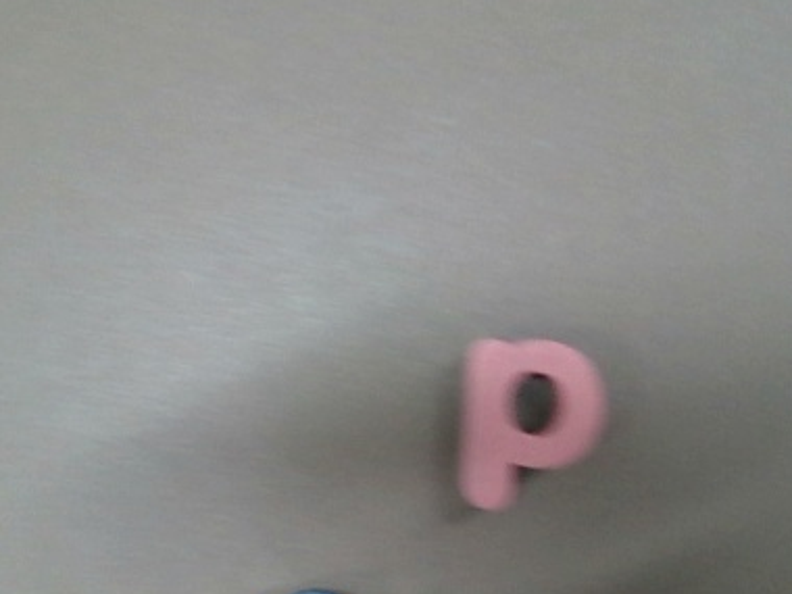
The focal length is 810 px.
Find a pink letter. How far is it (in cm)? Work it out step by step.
Position in the image: (497, 447)
Opposite edges: (463, 422), (603, 429)
Size in pixels = sqrt((603 - 463)^2 + (429 - 422)^2) = 140 px
Physical size: about 2.7 cm
Depth = focal length * physical size / size in pixels = 810 * 2.7 / 140 = 15.6 cm
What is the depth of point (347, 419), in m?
0.164
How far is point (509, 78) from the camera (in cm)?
16.4
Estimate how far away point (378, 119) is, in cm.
16.5
